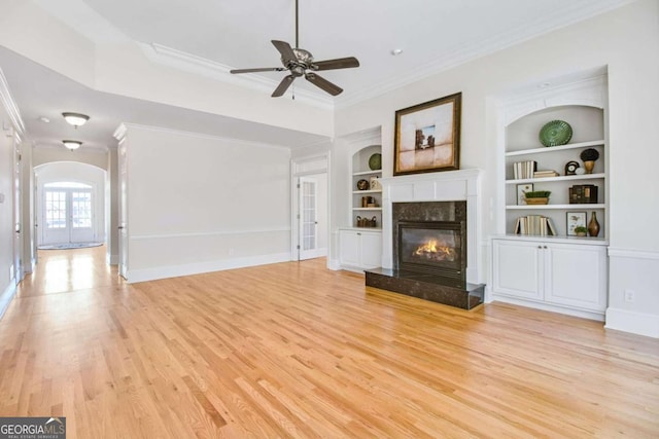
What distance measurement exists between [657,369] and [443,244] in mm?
2597

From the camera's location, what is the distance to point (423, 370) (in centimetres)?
247

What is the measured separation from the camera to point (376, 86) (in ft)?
18.3

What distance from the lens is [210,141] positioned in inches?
257

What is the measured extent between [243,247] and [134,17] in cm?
460

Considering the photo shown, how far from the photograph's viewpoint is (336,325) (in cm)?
346

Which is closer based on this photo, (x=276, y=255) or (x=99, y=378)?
(x=99, y=378)

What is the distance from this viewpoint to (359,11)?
3559 mm

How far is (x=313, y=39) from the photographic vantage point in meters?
4.08

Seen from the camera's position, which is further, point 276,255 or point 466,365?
point 276,255

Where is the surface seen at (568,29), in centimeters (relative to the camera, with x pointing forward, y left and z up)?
(360, -278, 222)

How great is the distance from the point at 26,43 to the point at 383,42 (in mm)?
4006

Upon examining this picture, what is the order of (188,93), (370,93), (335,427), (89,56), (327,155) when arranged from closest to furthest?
1. (335,427)
2. (89,56)
3. (188,93)
4. (370,93)
5. (327,155)

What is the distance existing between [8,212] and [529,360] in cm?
671

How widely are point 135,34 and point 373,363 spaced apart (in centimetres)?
475

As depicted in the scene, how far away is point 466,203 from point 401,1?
2.66 m

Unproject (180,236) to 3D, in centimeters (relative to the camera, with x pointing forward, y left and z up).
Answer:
(617, 297, -35)

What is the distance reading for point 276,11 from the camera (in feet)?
11.5

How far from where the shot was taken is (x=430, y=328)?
11.0 feet

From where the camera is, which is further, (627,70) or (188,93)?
(188,93)

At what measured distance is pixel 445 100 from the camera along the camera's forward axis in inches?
185

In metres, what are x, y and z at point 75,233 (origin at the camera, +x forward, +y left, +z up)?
(12.27, 10.07, -0.57)

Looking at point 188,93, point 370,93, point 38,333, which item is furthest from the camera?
point 370,93
